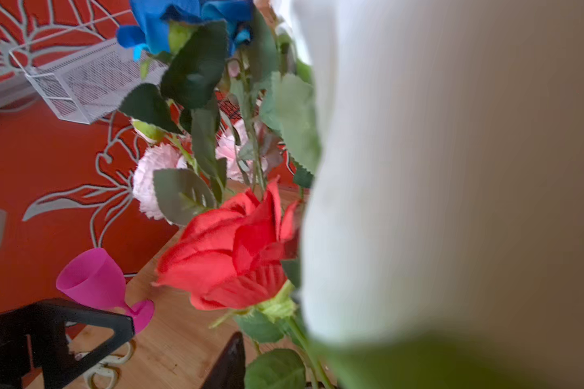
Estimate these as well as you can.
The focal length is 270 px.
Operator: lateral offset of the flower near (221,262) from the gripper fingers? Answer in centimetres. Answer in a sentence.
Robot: Measured sideways from the fingers, the position of the flower near (221,262) is 2.9 cm to the left.
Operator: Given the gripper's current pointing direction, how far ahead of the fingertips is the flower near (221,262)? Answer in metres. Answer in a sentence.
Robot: In the pointing direction, the distance still to close between the jaws and the flower near (221,262) is 0.031 m.
